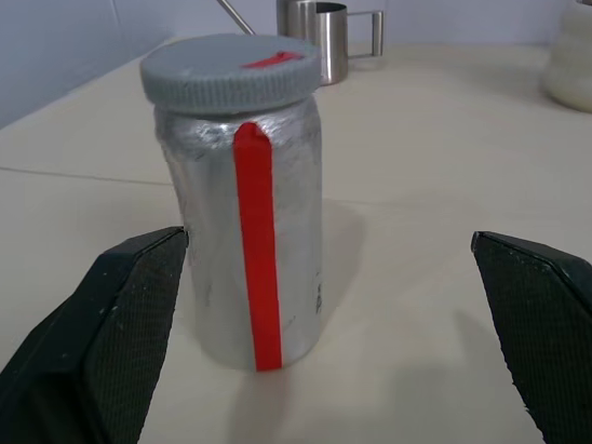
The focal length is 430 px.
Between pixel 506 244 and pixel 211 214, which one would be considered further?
pixel 211 214

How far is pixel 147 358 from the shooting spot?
0.08 m

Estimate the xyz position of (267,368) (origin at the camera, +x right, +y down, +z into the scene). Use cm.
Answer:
(-1.0, 5.4, 15.8)

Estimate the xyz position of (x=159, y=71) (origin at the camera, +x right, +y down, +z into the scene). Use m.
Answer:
(-0.036, -0.040, 0.113)

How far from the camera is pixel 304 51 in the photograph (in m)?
0.12

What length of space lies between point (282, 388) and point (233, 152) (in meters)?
0.09

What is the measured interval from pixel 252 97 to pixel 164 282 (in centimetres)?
5.2

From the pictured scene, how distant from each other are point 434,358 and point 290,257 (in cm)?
7.0

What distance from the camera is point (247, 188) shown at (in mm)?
119

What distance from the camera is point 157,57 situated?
12.3 cm

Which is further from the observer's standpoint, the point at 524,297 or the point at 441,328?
the point at 441,328

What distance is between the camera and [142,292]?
7.6cm

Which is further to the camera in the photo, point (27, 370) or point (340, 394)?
point (340, 394)

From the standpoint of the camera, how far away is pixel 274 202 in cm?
12.3

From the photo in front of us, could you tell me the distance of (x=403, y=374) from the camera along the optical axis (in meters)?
0.15

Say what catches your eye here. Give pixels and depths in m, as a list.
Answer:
- jar (247, 226): 0.125 m

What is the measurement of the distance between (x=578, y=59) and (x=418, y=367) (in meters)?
0.35

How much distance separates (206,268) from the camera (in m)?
0.14
